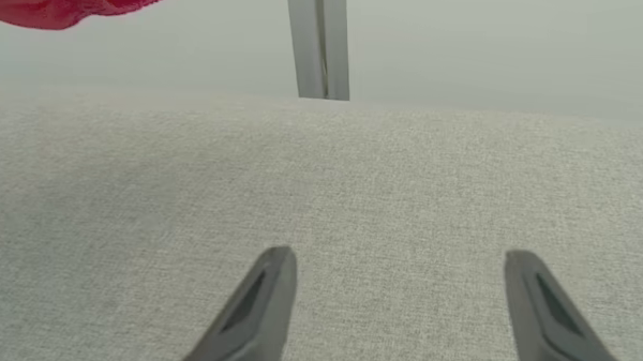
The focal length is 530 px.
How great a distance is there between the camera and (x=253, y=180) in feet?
1.09

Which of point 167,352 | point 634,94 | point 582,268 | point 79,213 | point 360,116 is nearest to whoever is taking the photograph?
point 167,352

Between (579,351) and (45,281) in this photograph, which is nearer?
(579,351)

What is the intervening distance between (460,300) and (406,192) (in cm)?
9.1

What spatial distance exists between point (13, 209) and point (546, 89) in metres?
0.63

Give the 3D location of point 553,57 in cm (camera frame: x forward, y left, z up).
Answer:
(67.6, -30.4, 16.2)

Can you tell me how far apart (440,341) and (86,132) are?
0.31 meters

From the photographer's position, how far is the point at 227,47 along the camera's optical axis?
781mm

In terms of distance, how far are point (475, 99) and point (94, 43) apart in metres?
0.56

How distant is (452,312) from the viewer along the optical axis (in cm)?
22.9

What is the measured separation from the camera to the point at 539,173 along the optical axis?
0.33 meters

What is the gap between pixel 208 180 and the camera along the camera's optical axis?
1.098ft

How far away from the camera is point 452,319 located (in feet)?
0.74

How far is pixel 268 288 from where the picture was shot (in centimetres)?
9.4

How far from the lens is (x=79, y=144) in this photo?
390 millimetres

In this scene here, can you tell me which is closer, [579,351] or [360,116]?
[579,351]

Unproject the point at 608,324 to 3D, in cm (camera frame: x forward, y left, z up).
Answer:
(21.7, -12.7, -6.3)
